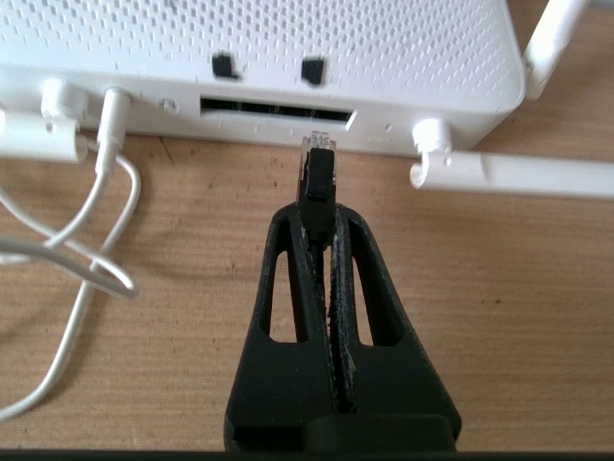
- Say whether pixel (x=16, y=28) is located less than 5.1 cm from the camera that shot this. (Y/N)
= N
- 9.9 cm — is pixel (x=125, y=392) closer than that to the camera? (Y/N)
= N
- the depth at pixel (x=3, y=102)? In cm, please.
= 13.8
- What depth would a depth sensor at the camera report for pixel (x=326, y=208)? In cm, please.
= 11.8
